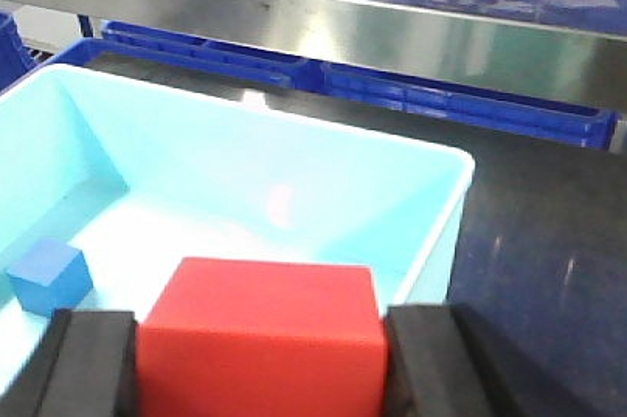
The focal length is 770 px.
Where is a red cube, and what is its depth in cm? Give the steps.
Position in the image: (263, 354)
Edges: (141, 402), (380, 404)
Size in the image = √((380 − 141)² + (404 − 402)²) = 239 px
Actual size ≈ 3.2 cm
Depth = focal length × actual size ÷ size in the image = 770 × 3.2 ÷ 239 = 10.3 cm
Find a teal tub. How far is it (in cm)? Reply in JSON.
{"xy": [142, 174], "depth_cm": 56.4}
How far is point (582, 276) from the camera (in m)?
0.481
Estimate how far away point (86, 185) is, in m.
0.577
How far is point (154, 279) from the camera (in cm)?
50.0
